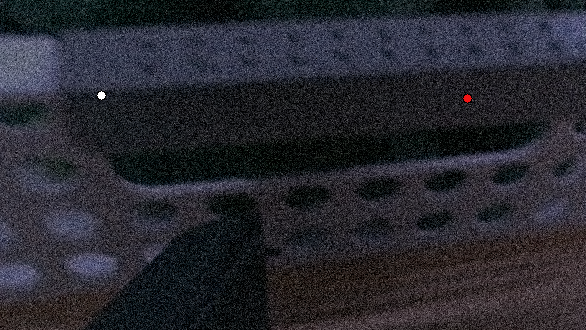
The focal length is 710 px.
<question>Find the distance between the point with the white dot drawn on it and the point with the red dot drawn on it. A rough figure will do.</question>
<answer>distance from the point with the white dot drawn on it to the point with the red dot drawn on it is roughly 51 mm</answer>
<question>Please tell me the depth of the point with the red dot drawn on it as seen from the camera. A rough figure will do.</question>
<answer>In camera coordinates, the point with the red dot drawn on it has a depth of 104 mm.</answer>
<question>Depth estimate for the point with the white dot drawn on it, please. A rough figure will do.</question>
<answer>The depth at the point with the white dot drawn on it is 97 mm.</answer>
